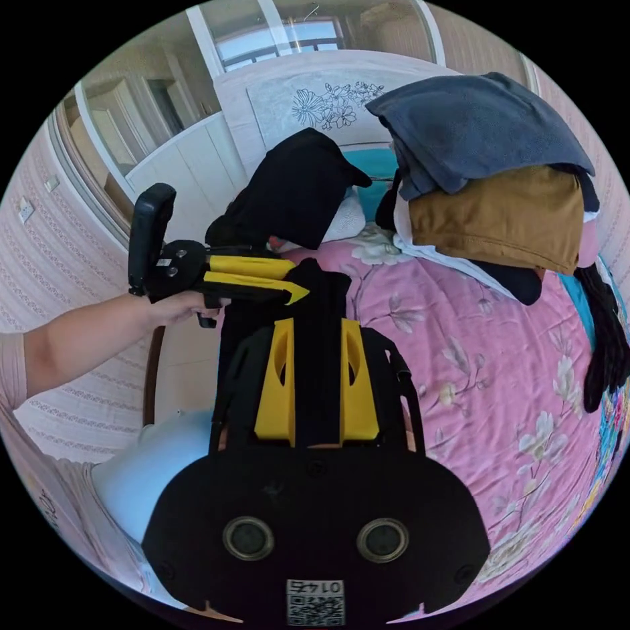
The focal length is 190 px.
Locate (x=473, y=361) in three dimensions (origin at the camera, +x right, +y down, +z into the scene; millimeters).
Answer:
(232, 67, 210)

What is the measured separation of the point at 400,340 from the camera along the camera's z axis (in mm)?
252

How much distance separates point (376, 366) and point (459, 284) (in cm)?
30.9

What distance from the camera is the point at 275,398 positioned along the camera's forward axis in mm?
69

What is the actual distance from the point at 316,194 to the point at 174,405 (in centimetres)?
130.7

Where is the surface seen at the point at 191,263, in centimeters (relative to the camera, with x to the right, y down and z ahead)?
(-12.3, -5.2, 16.0)

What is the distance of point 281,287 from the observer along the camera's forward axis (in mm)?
172

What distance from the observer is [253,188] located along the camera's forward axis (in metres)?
0.320

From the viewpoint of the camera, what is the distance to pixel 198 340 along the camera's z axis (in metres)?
1.079

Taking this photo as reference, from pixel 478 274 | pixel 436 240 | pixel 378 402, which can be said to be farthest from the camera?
pixel 478 274

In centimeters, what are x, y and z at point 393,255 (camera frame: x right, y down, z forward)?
(15.0, -11.5, 33.0)

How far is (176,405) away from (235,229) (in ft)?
3.725

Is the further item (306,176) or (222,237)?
(222,237)

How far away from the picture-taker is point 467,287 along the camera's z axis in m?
0.267

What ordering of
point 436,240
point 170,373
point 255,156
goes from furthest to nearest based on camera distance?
1. point 170,373
2. point 255,156
3. point 436,240

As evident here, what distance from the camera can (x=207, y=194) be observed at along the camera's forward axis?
2.665ft

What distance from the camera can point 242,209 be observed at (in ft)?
1.082

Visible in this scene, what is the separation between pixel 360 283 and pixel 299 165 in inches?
9.89

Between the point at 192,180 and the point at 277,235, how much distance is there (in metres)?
0.912

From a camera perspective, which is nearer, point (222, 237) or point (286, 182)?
point (286, 182)

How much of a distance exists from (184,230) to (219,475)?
1.361 metres

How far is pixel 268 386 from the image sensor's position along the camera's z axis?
74 mm
